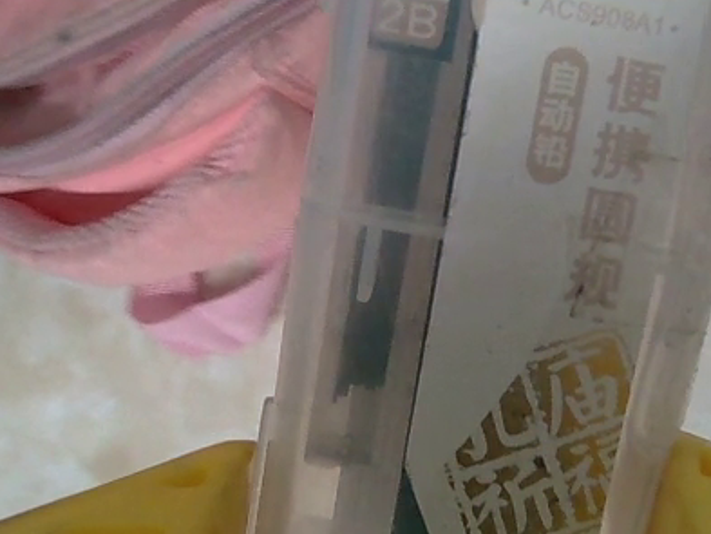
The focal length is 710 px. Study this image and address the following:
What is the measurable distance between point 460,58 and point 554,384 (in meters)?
0.036

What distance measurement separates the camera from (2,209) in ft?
0.796

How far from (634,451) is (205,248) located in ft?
0.516

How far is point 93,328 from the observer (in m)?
0.309

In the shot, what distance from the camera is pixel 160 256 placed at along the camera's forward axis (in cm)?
21.5

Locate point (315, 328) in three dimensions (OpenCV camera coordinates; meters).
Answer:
(-0.004, 0.007, 0.081)

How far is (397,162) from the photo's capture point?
0.249ft

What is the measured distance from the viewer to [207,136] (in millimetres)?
206

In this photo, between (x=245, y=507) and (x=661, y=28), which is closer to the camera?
(x=661, y=28)

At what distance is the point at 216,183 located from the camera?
0.199 m

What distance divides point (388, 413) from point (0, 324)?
302 millimetres

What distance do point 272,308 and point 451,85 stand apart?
19.4 centimetres

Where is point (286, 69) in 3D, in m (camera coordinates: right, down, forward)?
(-0.018, -0.053, 0.190)

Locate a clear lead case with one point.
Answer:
[521, 181]

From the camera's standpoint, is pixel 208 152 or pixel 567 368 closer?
pixel 567 368

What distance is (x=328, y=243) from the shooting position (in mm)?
79

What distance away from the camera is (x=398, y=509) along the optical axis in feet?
0.265

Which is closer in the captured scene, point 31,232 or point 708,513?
point 708,513
